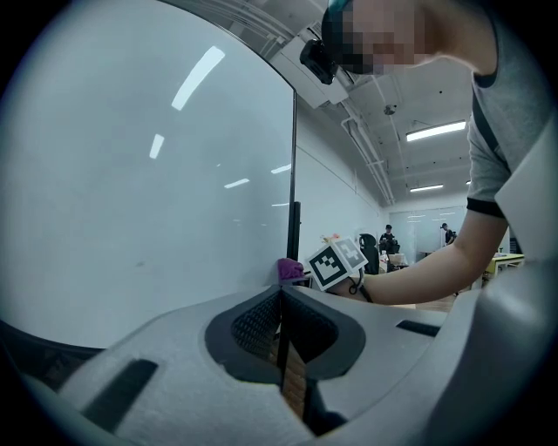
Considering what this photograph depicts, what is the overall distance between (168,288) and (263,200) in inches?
9.97

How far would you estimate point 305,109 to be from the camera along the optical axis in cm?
167.1

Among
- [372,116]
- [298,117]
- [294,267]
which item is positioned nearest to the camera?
[294,267]

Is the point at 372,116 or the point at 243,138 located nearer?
the point at 243,138

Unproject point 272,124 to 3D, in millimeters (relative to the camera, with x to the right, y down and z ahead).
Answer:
(-16, -288, 345)

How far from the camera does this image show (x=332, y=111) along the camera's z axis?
1.906 m

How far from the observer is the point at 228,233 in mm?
240

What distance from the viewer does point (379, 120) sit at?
6.528 ft

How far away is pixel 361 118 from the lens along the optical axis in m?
1.728

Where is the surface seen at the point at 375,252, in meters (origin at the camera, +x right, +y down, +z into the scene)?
(1.081, 0.361, 1.247)

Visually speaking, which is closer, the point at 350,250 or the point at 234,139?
the point at 350,250

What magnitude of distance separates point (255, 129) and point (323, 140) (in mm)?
2053

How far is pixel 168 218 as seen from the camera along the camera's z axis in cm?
16.6

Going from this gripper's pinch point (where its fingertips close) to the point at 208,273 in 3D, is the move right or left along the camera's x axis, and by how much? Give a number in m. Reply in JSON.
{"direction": "left", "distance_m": 0.127}

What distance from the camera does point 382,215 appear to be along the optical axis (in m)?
4.069

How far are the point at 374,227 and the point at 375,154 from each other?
7.024ft

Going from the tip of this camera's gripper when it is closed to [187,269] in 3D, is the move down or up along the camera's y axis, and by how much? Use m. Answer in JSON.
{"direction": "down", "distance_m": 0.027}

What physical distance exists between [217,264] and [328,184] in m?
1.910

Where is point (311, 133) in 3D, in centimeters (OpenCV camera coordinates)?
(49.1, -124.8, 168.2)

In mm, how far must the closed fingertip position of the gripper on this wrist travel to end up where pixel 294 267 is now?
211

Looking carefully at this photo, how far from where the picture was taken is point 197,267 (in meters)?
0.192

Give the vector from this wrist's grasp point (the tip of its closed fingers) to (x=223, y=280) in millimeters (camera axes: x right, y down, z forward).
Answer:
(-108, 61, 112)

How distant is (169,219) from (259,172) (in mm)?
213

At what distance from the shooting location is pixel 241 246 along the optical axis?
257mm

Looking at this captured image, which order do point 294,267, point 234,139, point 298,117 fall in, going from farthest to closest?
point 298,117, point 294,267, point 234,139

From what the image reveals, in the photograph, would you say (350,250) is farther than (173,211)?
Yes

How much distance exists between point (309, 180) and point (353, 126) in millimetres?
1338
